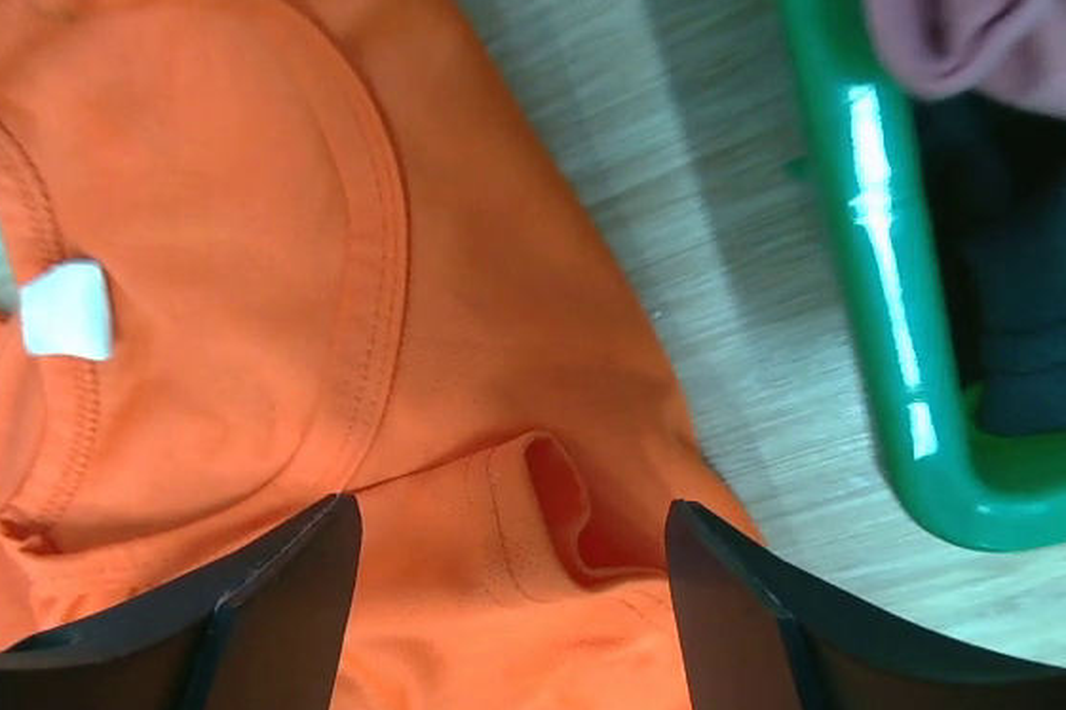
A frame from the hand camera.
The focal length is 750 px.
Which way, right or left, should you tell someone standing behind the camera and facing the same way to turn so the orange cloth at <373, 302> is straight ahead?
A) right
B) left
B
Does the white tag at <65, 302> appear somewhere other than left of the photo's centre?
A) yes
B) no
B
